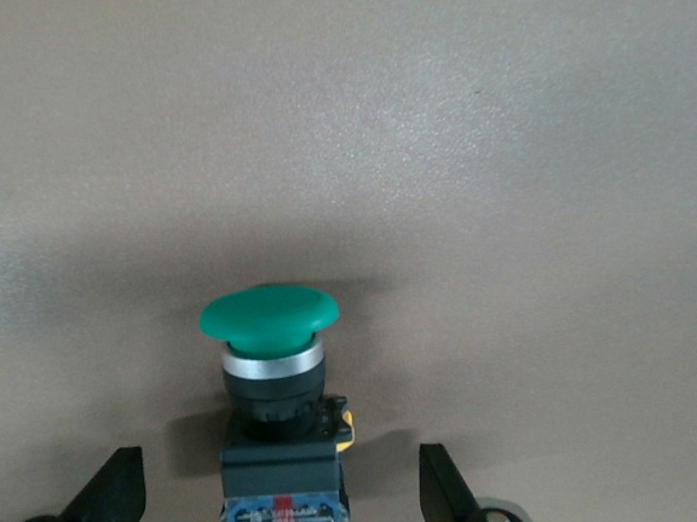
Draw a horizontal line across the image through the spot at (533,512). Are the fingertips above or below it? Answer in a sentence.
The fingertips appear above the spot at (533,512) in the image.
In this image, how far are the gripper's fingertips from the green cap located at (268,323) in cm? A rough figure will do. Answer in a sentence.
The distance separating the green cap located at (268,323) from the fingertips is 6 centimeters.
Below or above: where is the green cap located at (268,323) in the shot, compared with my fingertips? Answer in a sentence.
The green cap located at (268,323) appears above the fingertips in the shot.
